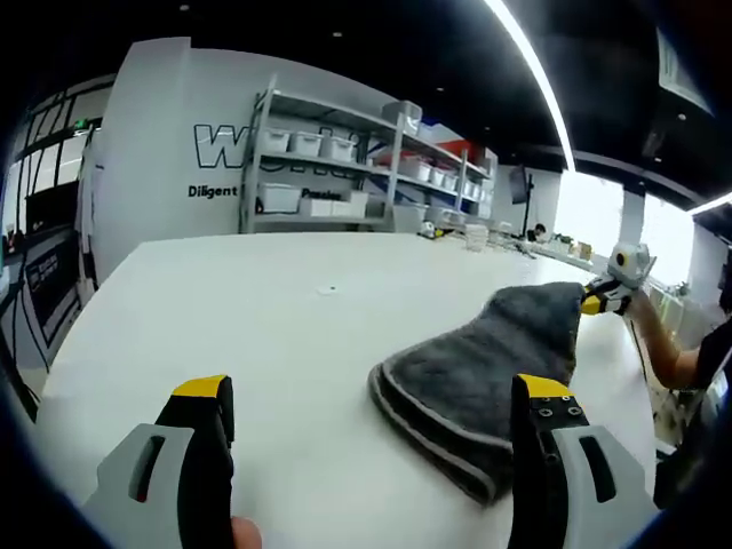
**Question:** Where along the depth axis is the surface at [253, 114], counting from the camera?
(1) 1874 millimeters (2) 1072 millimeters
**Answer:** (1)

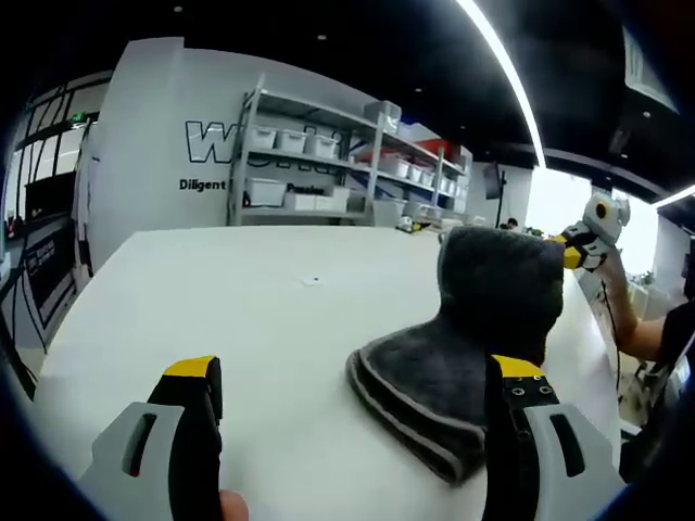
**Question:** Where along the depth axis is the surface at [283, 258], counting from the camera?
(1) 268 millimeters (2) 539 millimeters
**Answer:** (2)

